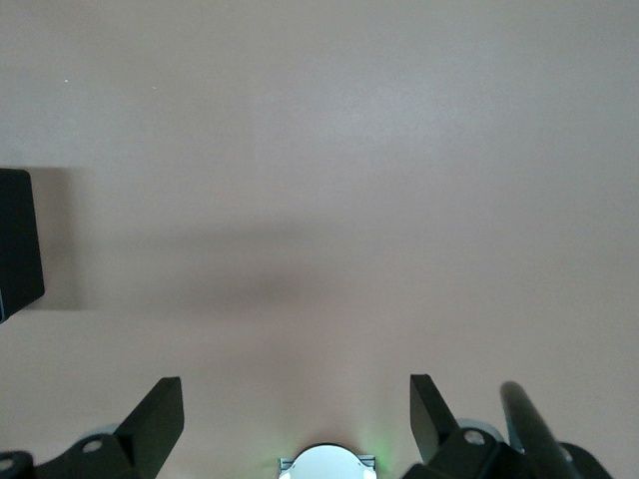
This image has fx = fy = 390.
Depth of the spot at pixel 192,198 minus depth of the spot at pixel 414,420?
50.8 cm
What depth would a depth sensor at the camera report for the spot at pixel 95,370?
71.7 cm
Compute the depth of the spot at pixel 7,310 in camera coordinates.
58.8 cm
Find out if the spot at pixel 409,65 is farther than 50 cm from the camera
Yes
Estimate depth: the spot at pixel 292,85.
61.1 cm
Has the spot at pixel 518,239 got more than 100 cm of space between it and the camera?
No
